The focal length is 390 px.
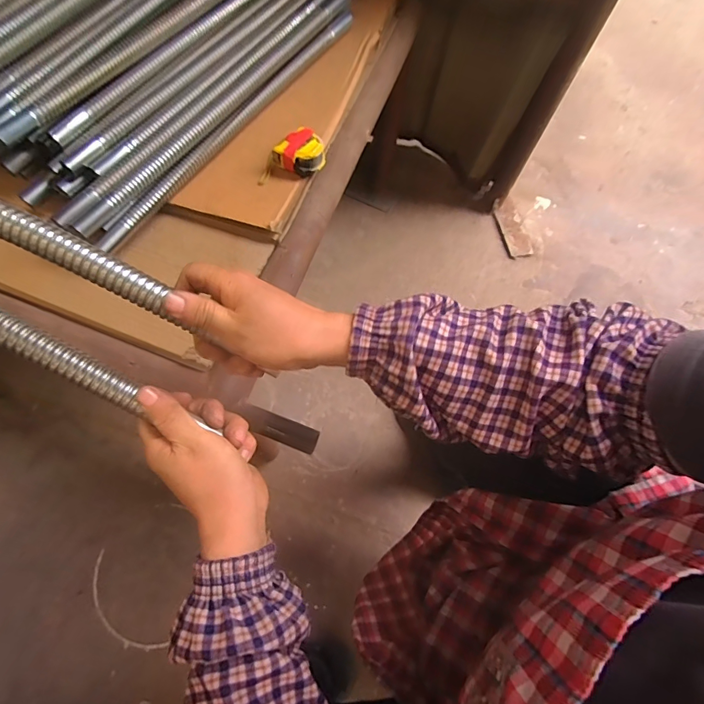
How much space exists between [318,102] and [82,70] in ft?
1.103

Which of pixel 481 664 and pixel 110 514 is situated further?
pixel 110 514

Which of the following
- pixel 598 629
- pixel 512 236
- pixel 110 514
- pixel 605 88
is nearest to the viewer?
pixel 598 629

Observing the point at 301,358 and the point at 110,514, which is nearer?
the point at 301,358

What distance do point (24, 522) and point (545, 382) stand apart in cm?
98.5

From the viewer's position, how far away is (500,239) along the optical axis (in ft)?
3.542

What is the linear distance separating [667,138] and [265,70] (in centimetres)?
120.9

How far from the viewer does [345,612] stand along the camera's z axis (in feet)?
2.284

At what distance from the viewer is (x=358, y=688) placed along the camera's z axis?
0.620 metres

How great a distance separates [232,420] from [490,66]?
38.62 inches

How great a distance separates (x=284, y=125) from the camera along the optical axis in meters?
0.622

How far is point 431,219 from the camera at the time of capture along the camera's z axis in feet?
3.623

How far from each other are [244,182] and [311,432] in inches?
14.57

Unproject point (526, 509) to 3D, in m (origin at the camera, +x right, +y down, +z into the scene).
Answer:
(0.162, 0.151, 0.373)

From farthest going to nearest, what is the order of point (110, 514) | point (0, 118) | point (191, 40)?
point (110, 514) > point (191, 40) > point (0, 118)

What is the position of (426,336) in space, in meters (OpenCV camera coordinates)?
(0.054, -0.009, 0.298)

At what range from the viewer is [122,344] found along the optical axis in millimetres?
480

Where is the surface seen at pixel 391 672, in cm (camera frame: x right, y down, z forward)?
(4.3, 36.2, 41.8)

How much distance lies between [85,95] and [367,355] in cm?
57.2

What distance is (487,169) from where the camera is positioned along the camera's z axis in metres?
1.086

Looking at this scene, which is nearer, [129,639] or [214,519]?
[214,519]

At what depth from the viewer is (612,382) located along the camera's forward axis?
281 mm

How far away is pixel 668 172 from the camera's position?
1.192 m
